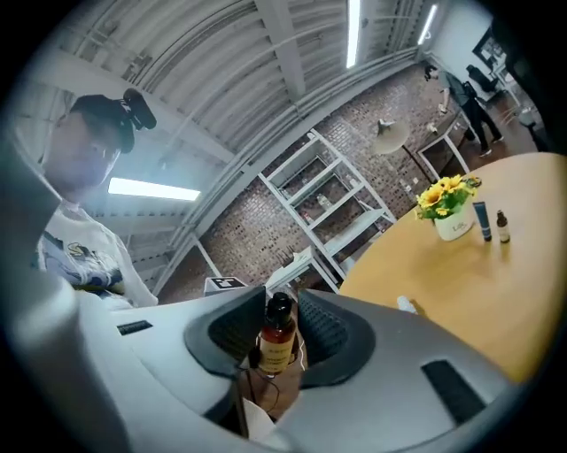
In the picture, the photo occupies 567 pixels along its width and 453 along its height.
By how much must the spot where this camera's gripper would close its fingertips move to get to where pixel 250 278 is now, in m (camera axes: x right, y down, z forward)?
(-0.640, 1.156, 2.560)

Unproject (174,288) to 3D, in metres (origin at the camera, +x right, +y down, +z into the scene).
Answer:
(-3.414, 2.188, 3.377)

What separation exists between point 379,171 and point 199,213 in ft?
11.59

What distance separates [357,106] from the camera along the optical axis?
6.449 ft

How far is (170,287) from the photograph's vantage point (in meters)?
3.45

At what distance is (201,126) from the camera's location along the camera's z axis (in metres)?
1.49

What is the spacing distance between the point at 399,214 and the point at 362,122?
6.045 feet

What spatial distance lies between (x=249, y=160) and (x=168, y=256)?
11.758ft

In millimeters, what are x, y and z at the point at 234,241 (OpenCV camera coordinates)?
(-985, 440, 2729)

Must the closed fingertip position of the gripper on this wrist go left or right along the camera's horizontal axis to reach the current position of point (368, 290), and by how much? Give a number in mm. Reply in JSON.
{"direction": "right", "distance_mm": 337}

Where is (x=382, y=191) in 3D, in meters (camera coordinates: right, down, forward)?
(1.754, -0.515, 1.963)

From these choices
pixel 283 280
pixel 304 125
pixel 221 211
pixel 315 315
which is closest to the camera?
pixel 315 315

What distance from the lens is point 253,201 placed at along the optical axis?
2.58 meters

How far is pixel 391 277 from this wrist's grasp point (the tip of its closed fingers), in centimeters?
50.4

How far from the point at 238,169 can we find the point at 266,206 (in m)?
0.86

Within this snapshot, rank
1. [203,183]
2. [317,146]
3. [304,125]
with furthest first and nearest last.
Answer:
[203,183] > [304,125] > [317,146]

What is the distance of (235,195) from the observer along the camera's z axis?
266.9cm

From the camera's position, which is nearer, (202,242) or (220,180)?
(220,180)

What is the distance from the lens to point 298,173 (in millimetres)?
2305

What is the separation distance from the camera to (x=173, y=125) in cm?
96.8

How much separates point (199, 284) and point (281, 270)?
2518 mm

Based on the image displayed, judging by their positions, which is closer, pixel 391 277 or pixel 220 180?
pixel 391 277

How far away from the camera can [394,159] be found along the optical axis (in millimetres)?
1862

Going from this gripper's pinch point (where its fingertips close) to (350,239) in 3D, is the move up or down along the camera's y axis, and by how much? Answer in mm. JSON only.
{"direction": "down", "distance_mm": 176}

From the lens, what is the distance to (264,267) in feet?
8.43

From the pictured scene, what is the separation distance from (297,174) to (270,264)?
69.28 inches
